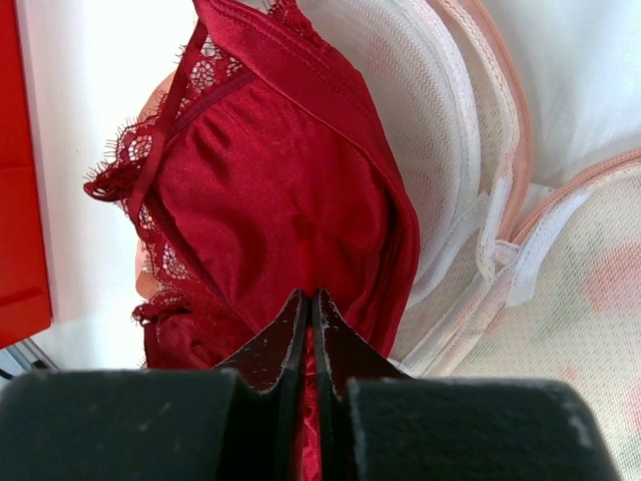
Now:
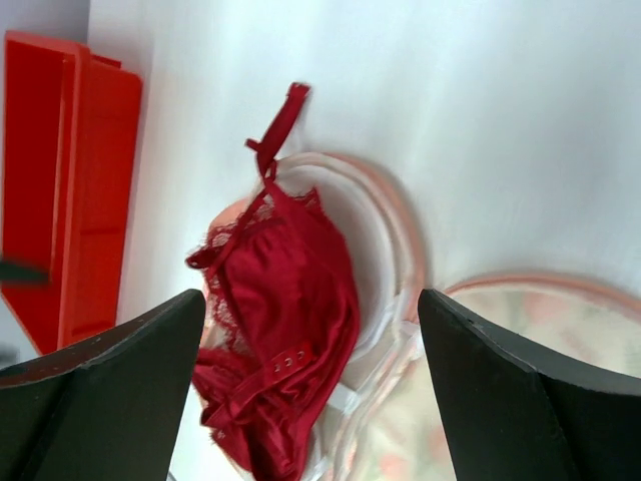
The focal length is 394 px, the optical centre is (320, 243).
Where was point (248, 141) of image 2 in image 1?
out of view
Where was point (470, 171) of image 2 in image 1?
out of view
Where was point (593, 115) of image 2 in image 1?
out of view
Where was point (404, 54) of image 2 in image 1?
out of view
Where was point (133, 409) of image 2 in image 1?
on the gripper
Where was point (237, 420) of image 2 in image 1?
hidden
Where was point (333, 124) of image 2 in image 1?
out of view
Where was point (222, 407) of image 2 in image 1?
hidden
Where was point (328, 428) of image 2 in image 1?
hidden
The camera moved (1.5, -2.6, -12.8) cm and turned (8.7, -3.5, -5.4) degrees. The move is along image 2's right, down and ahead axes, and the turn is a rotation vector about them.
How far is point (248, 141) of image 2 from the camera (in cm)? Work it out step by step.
Match in image 1: out of view, so can't triangulate
Estimated depth ≈ 31.7 cm
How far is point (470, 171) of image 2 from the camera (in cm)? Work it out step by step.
Match in image 1: out of view, so can't triangulate
Estimated depth ≈ 24.6 cm
